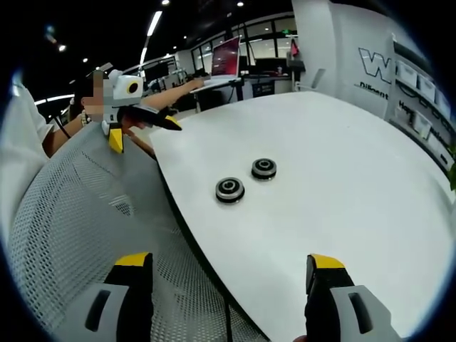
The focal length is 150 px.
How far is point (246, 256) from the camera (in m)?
0.16
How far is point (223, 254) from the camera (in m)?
0.17
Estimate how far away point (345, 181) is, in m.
0.22
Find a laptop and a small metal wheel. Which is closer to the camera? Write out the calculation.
Laptop: pixel (225, 53), depth ≈ 58.3 cm
Small metal wheel: pixel (230, 190), depth ≈ 21.6 cm
Depths: 21.6 < 58.3
Answer: small metal wheel
